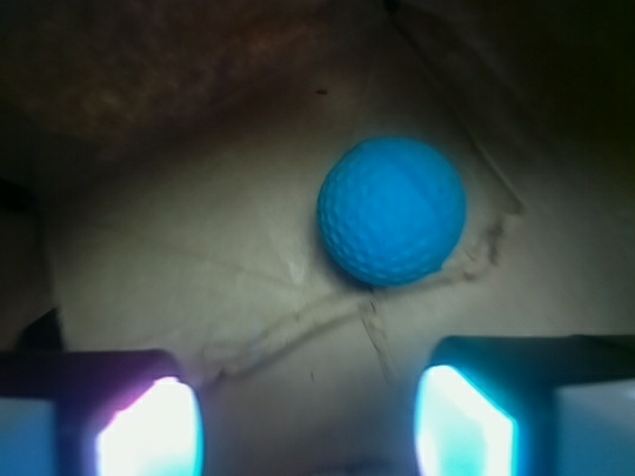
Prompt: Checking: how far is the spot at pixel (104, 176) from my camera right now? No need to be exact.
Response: 137 mm.

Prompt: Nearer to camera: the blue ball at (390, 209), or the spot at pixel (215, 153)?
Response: The blue ball at (390, 209).

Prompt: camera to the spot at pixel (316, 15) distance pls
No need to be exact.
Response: 135 mm.

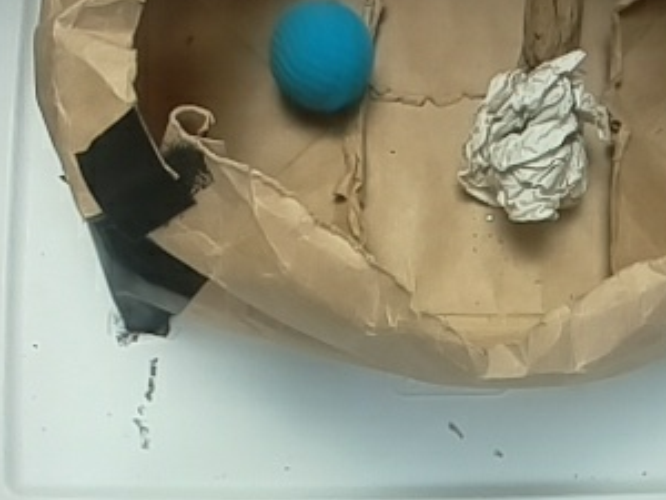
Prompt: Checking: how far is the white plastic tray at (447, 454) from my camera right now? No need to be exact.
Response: 279 mm.

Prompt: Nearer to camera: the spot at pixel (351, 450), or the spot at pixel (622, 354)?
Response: The spot at pixel (622, 354).

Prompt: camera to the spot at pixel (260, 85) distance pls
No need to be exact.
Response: 316 mm.

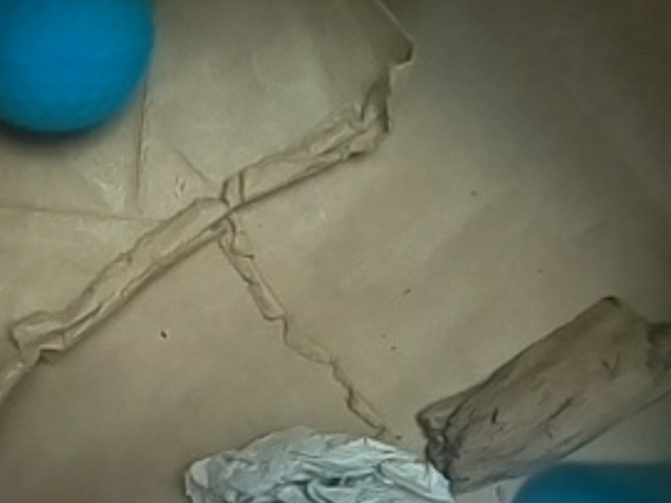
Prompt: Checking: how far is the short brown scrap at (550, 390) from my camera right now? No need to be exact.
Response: 199 mm.

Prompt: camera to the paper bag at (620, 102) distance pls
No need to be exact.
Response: 191 mm.

